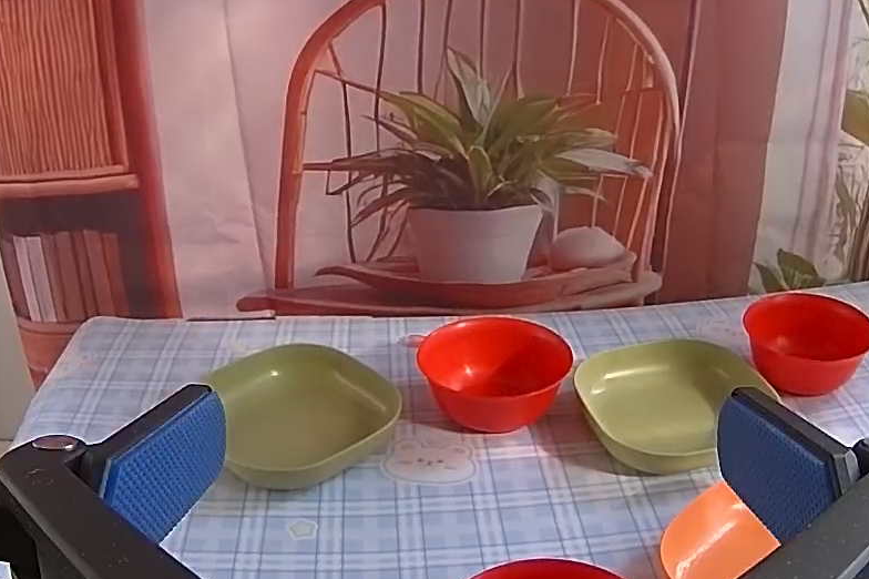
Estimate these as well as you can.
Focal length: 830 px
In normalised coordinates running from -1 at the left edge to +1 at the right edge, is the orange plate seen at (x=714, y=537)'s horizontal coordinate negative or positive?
positive

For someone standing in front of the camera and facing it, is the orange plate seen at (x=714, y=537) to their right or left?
left

